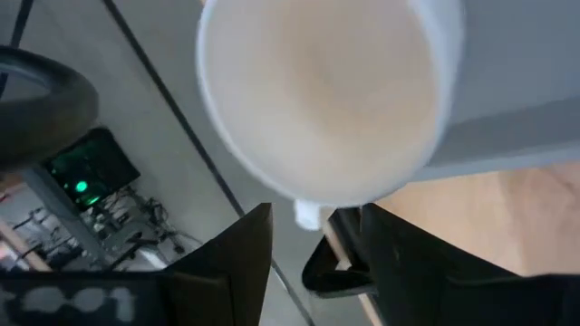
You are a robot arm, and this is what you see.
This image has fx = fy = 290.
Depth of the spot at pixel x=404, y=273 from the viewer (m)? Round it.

0.07 m

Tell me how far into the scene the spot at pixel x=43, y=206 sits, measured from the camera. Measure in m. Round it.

2.02 m

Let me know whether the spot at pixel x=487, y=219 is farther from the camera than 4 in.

yes

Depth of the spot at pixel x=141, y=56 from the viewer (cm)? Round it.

162 cm

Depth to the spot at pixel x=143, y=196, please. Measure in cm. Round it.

258 cm

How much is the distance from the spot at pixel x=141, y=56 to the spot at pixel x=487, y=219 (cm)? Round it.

184 cm

